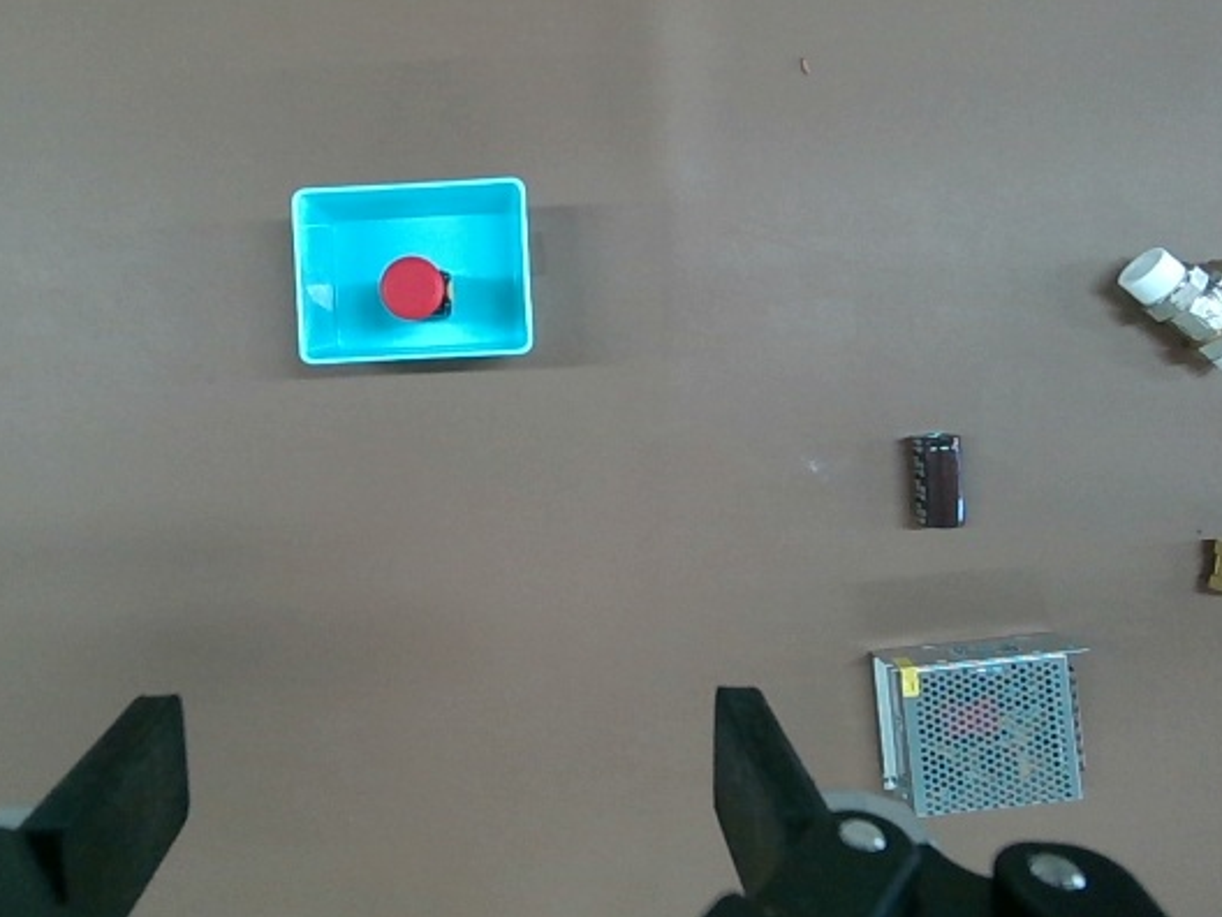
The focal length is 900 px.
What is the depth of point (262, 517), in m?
0.62
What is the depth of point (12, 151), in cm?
62.5
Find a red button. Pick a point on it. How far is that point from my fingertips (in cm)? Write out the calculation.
Where the fingertips would meet: pixel (455, 712), depth: about 16.4 cm
Red button: pixel (415, 288), depth: about 54.1 cm
Ahead = object depth - fingertip depth = 54.1 - 16.4 = 37.7 cm
Right of the fingertips: about -4.8 cm
Down from the fingertips: about -11.4 cm
Total distance = sqrt(ahead^2 + right^2 + down^2) = sqrt(37.7^2 + (-4.8)^2 + (-11.4)^2) = 39.7 cm
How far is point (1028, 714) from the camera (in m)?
0.58
